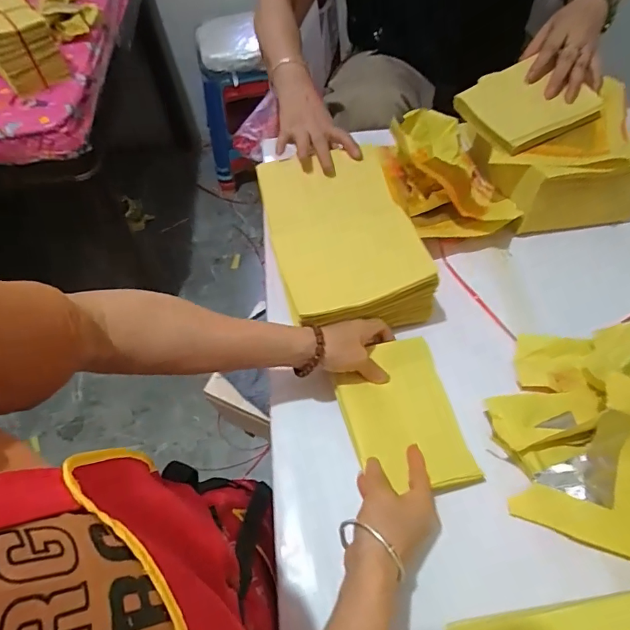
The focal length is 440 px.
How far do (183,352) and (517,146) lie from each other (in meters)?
0.49

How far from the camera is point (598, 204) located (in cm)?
58.8

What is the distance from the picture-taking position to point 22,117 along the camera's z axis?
3.193 feet

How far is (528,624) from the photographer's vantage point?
35.4 cm

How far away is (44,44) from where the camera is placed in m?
0.97

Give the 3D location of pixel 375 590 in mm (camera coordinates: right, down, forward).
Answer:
(42, 189, 304)

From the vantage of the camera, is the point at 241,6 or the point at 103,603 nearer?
the point at 103,603

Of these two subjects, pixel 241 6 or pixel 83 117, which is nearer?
pixel 83 117

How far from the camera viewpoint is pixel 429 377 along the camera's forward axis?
48.8 cm

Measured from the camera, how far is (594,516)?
0.42m

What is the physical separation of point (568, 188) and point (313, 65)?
907mm

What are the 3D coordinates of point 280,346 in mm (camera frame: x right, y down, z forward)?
(-32, 29, 410)

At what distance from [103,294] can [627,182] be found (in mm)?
616

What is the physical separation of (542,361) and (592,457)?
0.12m

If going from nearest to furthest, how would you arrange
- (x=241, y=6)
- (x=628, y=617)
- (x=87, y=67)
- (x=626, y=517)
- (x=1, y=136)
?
(x=628, y=617) < (x=626, y=517) < (x=1, y=136) < (x=87, y=67) < (x=241, y=6)

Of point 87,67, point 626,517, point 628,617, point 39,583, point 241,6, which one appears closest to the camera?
point 39,583

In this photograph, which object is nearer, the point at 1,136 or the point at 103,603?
the point at 103,603

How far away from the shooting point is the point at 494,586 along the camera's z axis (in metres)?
0.42

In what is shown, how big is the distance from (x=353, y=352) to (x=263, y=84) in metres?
1.51

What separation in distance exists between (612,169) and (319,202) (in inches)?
14.28

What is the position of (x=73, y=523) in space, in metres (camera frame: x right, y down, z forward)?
(-0.102, 0.088, 0.187)

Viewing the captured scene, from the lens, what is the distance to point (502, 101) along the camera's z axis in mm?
619

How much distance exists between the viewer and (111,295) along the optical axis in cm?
36.7
